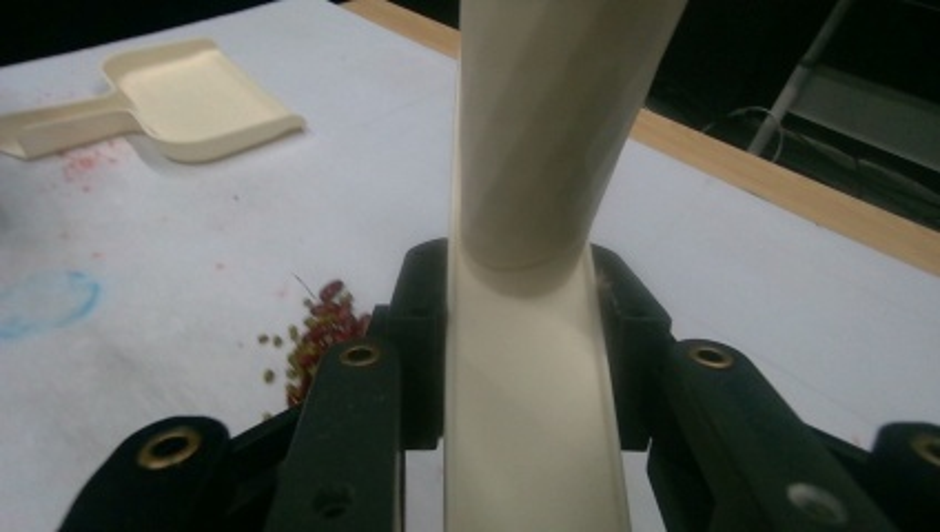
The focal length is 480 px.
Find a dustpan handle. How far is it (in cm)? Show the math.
Location: (41, 131)
Edge pixels: (63, 105), (72, 146)
Apparent size = sqrt((72 - 63)^2 + (146 - 105)^2) = 42 px
Real size: about 3.1 cm
Distance = focal length * real size / apparent size = 480 * 3.1 / 42 = 35.4 cm
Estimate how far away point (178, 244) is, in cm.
28.7
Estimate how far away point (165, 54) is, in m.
0.431
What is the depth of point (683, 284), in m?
0.296
